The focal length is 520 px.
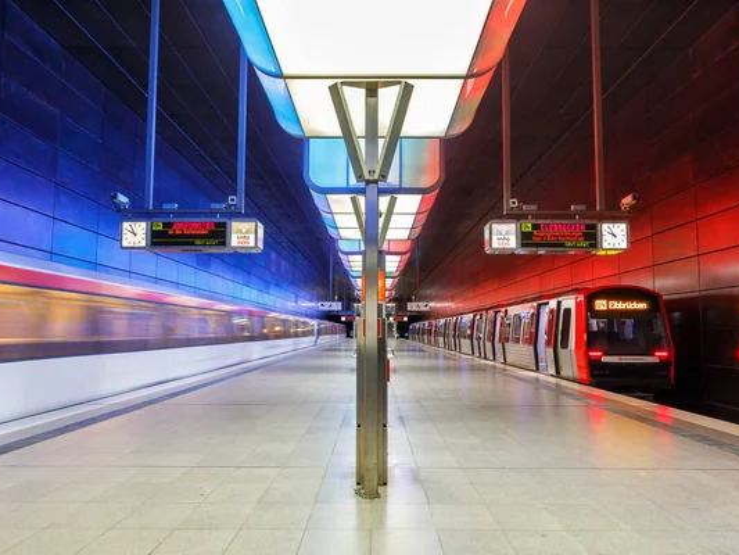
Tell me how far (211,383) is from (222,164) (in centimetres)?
1063

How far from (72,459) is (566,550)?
4631 millimetres

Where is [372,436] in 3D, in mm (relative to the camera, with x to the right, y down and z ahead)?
(22, 1246, 4070)

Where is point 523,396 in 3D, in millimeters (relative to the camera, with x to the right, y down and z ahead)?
(2976, 2292, 10011)

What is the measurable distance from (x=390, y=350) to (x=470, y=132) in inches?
469

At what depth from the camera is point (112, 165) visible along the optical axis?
13434 mm

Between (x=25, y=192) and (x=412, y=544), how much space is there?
1034 centimetres

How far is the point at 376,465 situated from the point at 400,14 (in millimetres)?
3611

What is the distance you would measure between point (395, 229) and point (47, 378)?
12950mm

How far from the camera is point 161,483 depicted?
444 cm

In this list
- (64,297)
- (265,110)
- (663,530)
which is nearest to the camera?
(663,530)

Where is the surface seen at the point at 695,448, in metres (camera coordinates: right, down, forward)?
(3.54, 1.86, 5.63)

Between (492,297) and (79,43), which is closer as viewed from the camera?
(79,43)

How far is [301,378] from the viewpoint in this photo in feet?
43.6

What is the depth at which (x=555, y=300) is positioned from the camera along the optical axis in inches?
541

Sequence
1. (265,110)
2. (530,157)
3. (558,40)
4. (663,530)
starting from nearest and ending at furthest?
1. (663,530)
2. (558,40)
3. (265,110)
4. (530,157)

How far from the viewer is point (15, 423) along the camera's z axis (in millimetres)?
6702

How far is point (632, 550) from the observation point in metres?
3.12

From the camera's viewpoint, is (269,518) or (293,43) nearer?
(269,518)

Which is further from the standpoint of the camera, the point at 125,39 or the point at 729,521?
the point at 125,39

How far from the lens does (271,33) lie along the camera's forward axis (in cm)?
446

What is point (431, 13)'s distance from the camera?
167 inches

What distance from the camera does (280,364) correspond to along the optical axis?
733 inches
